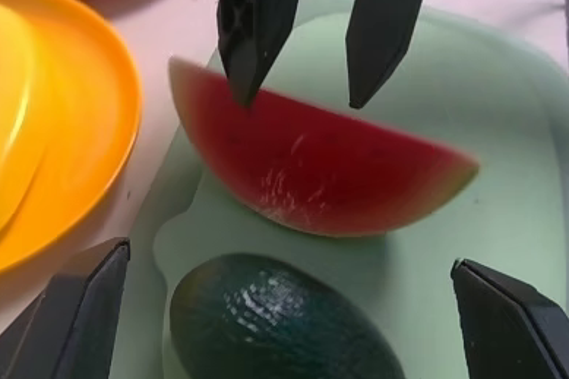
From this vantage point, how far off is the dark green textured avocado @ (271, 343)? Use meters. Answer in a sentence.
The dark green textured avocado @ (271, 343) has a depth from the camera of 0.189 meters.
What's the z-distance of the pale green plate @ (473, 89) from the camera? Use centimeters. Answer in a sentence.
In this image, the depth of the pale green plate @ (473, 89) is roughly 34.1 centimeters.
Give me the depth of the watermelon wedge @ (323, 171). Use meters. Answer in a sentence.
From the lens, the watermelon wedge @ (323, 171) is about 0.214 meters away.
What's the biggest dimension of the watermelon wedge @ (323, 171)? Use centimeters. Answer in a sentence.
End to end, the watermelon wedge @ (323, 171) spans about 10.7 centimeters.
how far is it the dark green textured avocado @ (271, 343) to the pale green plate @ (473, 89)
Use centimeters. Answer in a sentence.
In the real scene, the dark green textured avocado @ (271, 343) and the pale green plate @ (473, 89) are separated by 23.3 centimeters, point to point.
